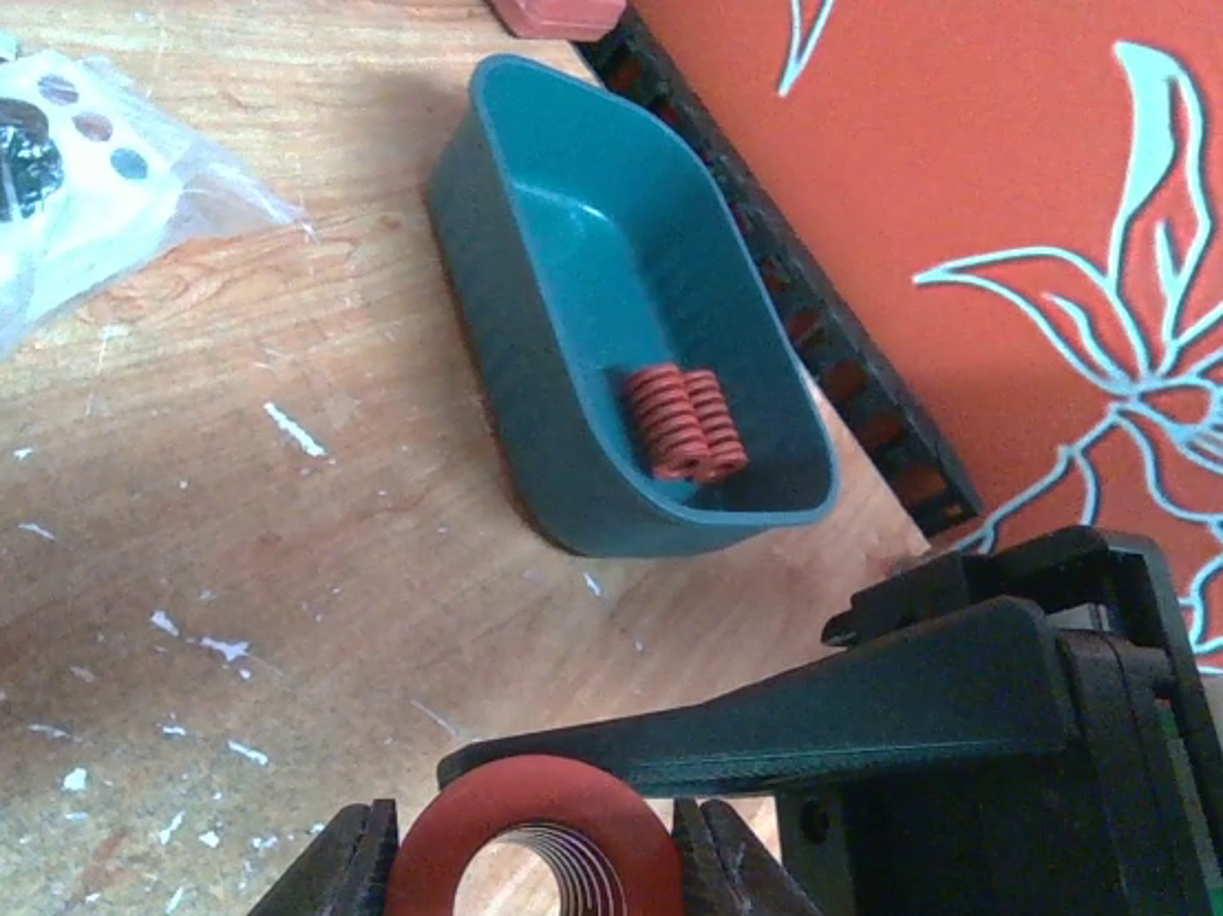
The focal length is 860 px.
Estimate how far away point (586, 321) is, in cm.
45.1
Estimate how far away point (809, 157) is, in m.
0.614
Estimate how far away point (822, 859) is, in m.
0.147
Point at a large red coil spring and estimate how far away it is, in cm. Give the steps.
Location: (681, 409)
Opposite edges: (666, 364), (705, 481)
Size in the image = sqrt((705 - 666)^2 + (481 - 364)^2) = 123 px
Actual size: about 6.1 cm
Depth = focal length * actual size / size in the image = 860 * 6.1 / 123 = 42.7 cm
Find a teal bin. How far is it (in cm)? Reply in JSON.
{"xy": [597, 259], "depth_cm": 48.2}
